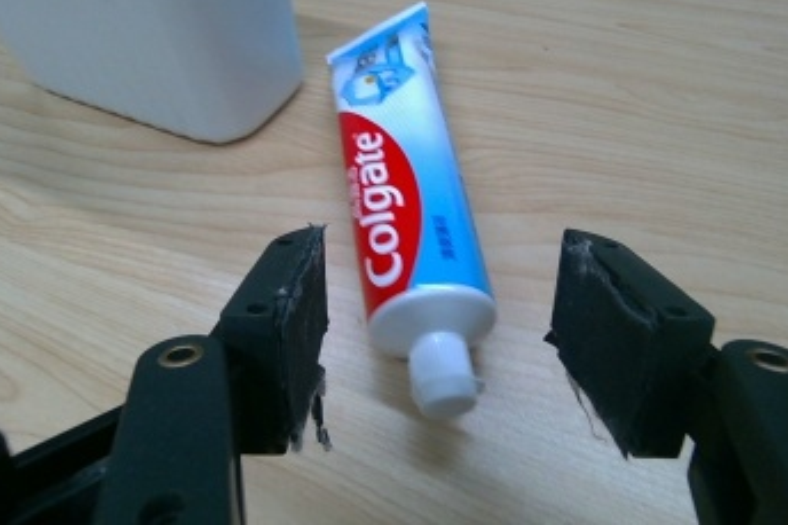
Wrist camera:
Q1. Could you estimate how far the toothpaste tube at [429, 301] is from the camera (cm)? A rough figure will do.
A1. 13

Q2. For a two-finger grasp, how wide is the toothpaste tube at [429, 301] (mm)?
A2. 37

